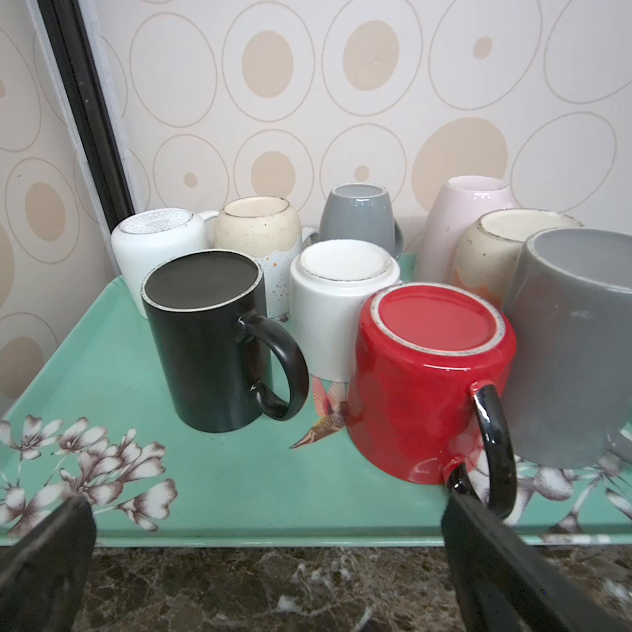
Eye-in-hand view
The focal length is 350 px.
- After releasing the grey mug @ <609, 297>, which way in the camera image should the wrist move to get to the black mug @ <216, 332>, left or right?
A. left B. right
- A
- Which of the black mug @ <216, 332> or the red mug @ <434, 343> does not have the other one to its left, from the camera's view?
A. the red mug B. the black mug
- B
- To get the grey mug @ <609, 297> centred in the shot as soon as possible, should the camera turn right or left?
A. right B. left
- A
